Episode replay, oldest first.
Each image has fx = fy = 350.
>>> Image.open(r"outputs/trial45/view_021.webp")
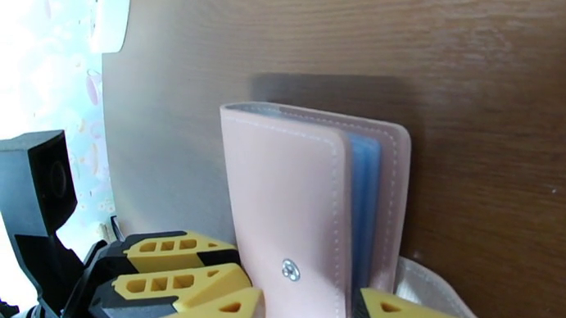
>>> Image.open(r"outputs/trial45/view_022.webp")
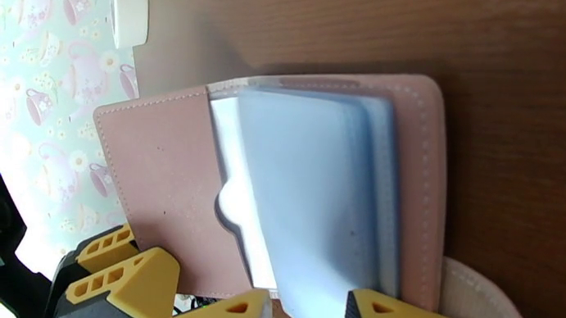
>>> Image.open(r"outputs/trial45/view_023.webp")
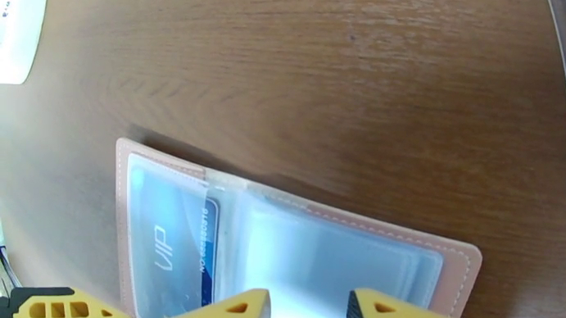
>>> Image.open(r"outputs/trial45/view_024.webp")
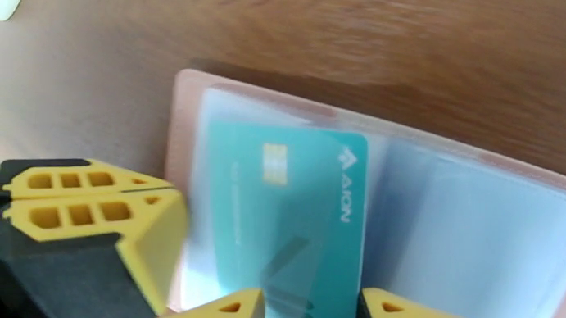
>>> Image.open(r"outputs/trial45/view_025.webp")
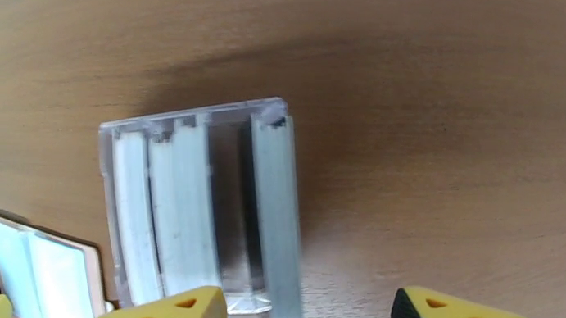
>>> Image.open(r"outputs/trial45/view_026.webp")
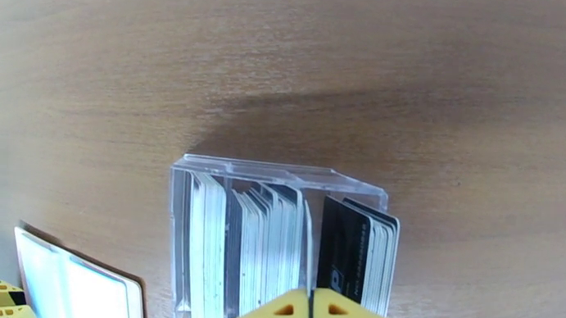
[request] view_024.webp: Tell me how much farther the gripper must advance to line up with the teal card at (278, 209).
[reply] 1.8 cm.
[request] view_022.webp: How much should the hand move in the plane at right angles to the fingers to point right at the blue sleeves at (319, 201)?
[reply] 0.3 cm left; 2.6 cm up.
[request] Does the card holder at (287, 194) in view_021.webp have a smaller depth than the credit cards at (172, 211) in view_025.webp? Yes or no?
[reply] Yes.
